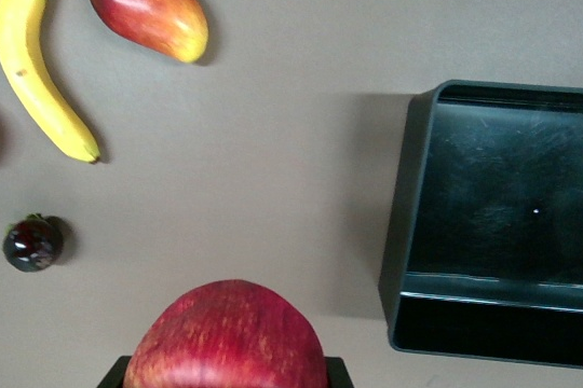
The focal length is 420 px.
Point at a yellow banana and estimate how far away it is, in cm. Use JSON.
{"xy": [21, 4], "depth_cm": 39.2}
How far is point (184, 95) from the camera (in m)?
0.434
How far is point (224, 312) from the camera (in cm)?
14.2
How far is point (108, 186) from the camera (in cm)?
47.1
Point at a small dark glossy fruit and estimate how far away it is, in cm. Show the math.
Pixel: (32, 244)
Endpoints: (19, 222), (46, 266)
Apparent span = √((46 − 19)² + (266 − 222)²) = 52 px
Physical span ≈ 5.6 cm
Depth = focal length × physical span ÷ apparent span = 420 × 5.6 ÷ 52 = 45.2 cm
